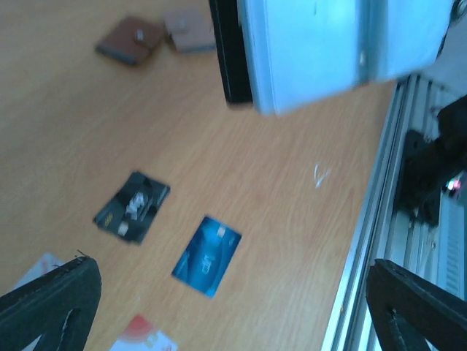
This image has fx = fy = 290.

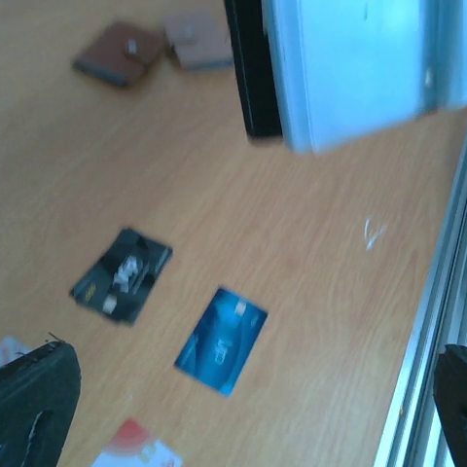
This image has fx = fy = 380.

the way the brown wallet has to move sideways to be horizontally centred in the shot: right.
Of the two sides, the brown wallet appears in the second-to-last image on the left.
